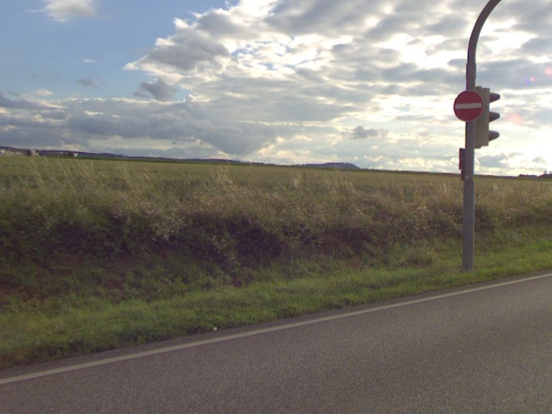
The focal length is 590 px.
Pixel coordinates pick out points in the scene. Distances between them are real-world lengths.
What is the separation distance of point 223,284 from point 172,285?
2.96 ft

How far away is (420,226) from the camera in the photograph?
15.3 meters

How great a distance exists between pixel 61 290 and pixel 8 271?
2.65ft

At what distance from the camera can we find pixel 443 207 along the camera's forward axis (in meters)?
16.7

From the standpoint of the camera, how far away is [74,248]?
32.5ft

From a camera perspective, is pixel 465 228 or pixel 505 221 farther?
pixel 505 221

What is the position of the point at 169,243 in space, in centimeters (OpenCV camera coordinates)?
(-194, 64, 1088)

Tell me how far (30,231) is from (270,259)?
4.47 meters

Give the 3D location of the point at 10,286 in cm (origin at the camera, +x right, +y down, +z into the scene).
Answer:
(-389, 111, 882)

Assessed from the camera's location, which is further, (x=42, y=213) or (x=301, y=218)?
(x=301, y=218)

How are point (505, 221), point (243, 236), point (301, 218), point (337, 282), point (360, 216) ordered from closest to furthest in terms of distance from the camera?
point (337, 282), point (243, 236), point (301, 218), point (360, 216), point (505, 221)

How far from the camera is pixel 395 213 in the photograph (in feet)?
50.2

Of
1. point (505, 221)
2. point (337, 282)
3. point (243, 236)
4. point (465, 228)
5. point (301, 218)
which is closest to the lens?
point (337, 282)

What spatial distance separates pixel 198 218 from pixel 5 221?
3.53 meters

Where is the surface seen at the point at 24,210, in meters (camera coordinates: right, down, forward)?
(-4.05, 0.06, 9.67)

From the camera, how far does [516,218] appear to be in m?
18.5

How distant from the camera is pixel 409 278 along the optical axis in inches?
387

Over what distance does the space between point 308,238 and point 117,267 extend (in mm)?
4406

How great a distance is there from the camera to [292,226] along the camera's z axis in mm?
12453

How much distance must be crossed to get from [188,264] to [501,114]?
650 cm

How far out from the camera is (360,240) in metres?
13.8

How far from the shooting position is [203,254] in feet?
36.5

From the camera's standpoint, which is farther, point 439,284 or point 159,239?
point 159,239
